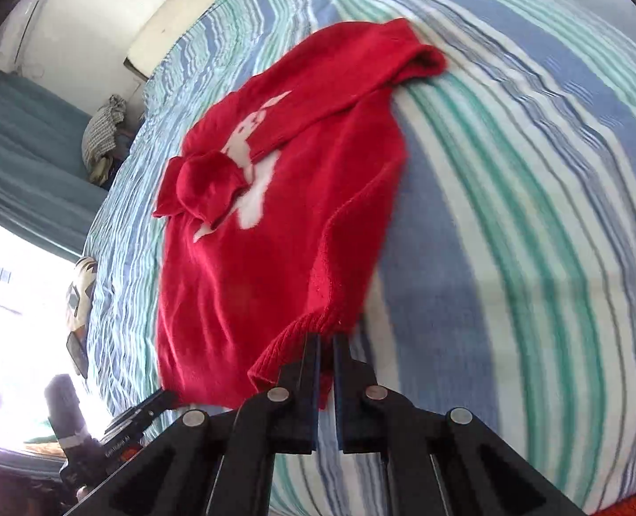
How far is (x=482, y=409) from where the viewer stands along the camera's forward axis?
0.102 meters

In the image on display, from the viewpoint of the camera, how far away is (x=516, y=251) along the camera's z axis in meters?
0.117

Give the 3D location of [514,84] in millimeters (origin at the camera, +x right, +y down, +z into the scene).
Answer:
(151, -139, 137)

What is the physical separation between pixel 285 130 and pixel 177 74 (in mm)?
1356

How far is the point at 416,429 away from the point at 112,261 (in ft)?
2.492

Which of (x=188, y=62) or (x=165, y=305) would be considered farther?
(x=188, y=62)

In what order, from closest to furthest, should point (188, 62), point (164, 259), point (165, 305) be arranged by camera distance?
1. point (165, 305)
2. point (164, 259)
3. point (188, 62)

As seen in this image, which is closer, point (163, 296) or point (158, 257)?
point (163, 296)

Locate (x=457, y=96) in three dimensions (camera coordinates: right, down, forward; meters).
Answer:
(0.109, -0.131, 0.167)

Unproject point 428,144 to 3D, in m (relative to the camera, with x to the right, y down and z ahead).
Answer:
(0.078, -0.082, 0.171)

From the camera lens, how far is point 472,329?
118mm

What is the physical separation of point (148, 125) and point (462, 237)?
63.81 inches

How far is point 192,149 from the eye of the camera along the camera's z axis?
38.8 cm

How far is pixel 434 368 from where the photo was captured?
122 millimetres

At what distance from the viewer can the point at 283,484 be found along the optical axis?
14.6cm

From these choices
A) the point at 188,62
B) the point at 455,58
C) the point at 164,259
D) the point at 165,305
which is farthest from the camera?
the point at 188,62

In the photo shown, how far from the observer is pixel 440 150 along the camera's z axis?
0.164 m

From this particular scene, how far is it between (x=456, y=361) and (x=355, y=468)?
8.8 centimetres

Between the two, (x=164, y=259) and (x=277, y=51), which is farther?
(x=277, y=51)

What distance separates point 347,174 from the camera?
18.6cm

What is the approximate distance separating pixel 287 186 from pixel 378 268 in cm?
10.6

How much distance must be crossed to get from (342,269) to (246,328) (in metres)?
0.091

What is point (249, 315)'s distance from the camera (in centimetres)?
19.3
